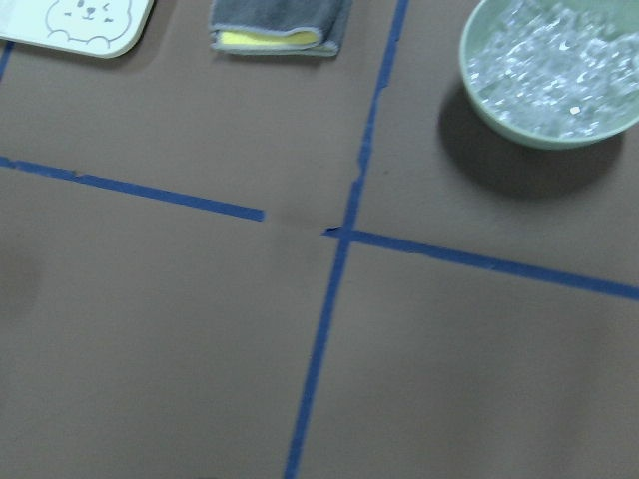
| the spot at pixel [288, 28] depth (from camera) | 403 millimetres. |
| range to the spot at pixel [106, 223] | 416 millimetres. |
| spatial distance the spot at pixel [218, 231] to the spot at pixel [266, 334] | 98 millimetres. |
